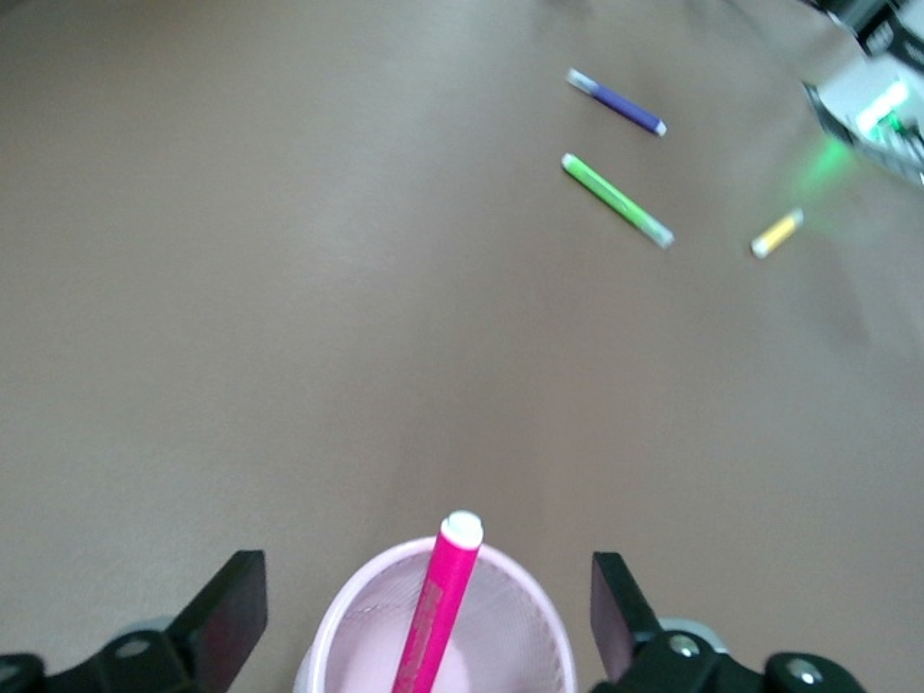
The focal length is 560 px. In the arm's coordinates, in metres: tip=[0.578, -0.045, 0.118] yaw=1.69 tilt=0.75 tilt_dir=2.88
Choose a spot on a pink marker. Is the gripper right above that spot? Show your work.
Pink marker: at (459, 537)
Going straight down, the gripper lands at: (379, 610)
Offset right in the picture: about 0.013 m
Offset up in the picture: about 0.013 m
Picture right, in the arm's axes = (cos(yaw), sin(yaw)) = (cos(1.69), sin(1.69)) = (-0.119, 0.993)
Picture up, in the arm's axes = (-sin(yaw), cos(yaw)) = (-0.993, -0.119)
Move = offset right * picture right + offset up * picture up = 0.013 * (-0.119, 0.993) + 0.013 * (-0.993, -0.119) = (-0.014, 0.011) m
New position = tip + move = (0.578, -0.045) + (-0.014, 0.011) = (0.564, -0.034) m
Distance to move = sqrt((-0.014)^2 + 0.011^2) = 0.018 m
Lined up (within 0.02 m)? 0.018 < 0.02, so yes
